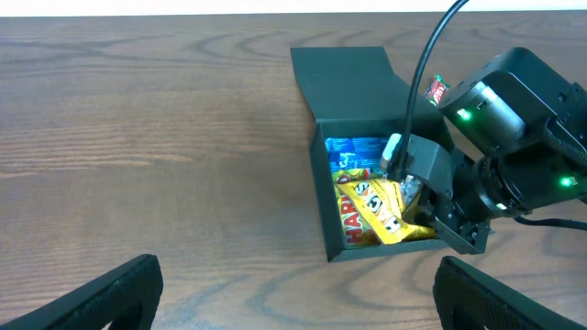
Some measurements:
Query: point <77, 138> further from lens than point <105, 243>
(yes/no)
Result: Yes
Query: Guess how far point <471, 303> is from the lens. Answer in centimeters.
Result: Estimated at 7.6cm.
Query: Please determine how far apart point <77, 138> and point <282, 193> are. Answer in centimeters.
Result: Estimated: 32.7cm.
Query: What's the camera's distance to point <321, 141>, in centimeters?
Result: 43.4cm, roughly.
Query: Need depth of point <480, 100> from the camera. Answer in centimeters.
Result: Maybe 21.6cm.
